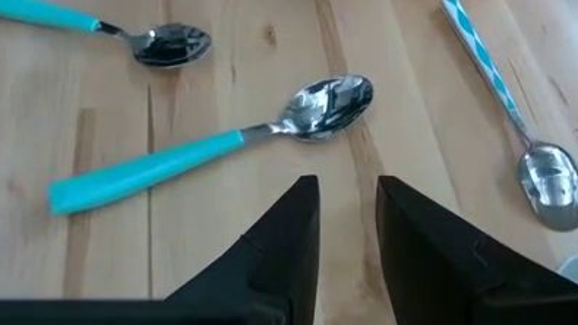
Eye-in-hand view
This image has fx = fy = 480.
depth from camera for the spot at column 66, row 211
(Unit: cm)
26.7 cm
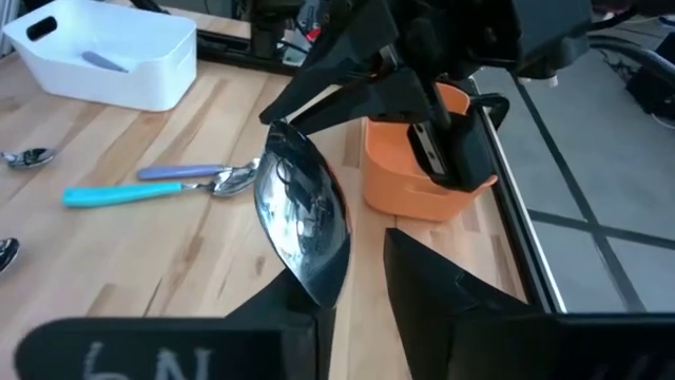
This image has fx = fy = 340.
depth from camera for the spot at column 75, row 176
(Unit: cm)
37.3 cm
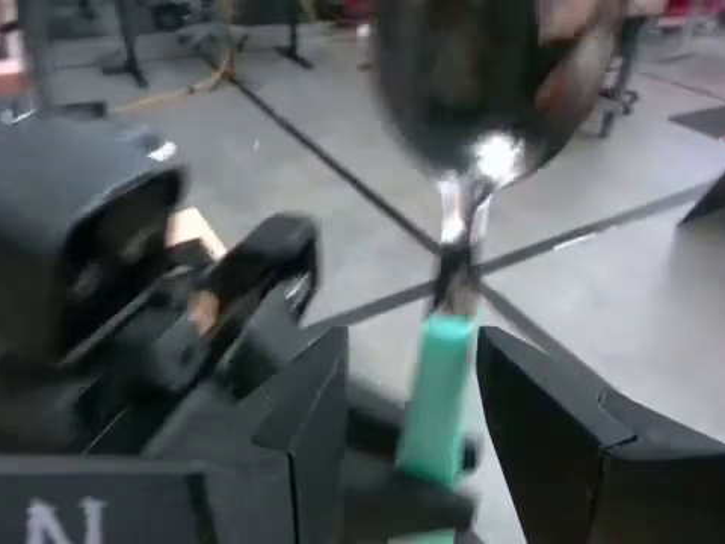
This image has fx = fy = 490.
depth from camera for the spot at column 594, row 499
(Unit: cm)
6.3 cm
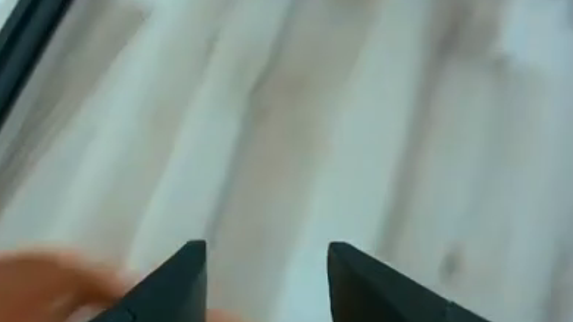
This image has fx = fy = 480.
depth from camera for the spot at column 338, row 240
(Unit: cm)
28.4 cm
